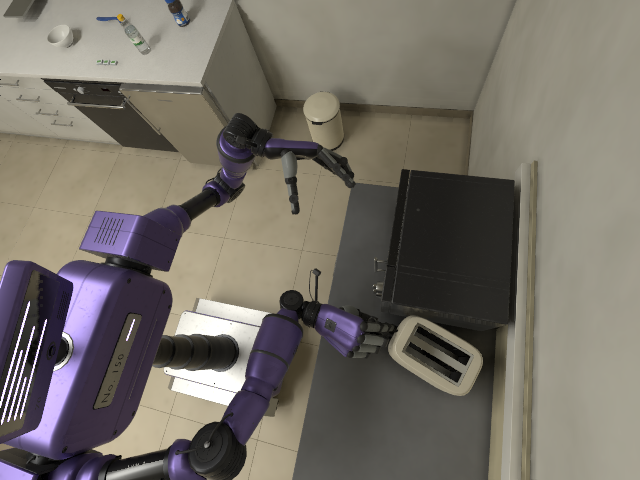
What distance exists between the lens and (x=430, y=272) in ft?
3.37

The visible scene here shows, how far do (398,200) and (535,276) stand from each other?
17.86 inches

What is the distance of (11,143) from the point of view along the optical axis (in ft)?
10.47

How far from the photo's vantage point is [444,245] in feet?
3.44

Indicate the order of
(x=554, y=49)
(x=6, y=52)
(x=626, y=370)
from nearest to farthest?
(x=626, y=370) < (x=554, y=49) < (x=6, y=52)

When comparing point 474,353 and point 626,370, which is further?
point 474,353

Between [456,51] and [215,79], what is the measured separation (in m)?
1.42

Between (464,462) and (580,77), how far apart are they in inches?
46.08

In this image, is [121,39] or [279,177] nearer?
[121,39]

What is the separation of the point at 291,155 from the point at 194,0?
5.440ft

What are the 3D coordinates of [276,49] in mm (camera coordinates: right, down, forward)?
(-292, -1278, 2272)

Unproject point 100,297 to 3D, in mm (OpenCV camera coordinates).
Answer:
(-600, 157, 926)

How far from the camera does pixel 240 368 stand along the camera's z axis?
190.3 centimetres

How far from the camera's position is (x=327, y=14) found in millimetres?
1956

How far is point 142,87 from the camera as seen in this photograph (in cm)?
194.7

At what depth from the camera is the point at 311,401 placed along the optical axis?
1.21 m

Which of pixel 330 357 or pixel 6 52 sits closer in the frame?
pixel 330 357

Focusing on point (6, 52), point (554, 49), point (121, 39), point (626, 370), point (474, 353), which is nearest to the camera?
point (626, 370)

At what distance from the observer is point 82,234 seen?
8.921 ft

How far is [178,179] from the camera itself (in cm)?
274.2

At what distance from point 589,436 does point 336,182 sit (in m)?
2.07

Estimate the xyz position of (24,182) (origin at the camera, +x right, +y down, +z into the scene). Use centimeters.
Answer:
(-262.0, -51.0, 300.4)

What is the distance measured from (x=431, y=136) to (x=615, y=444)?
225.2 cm
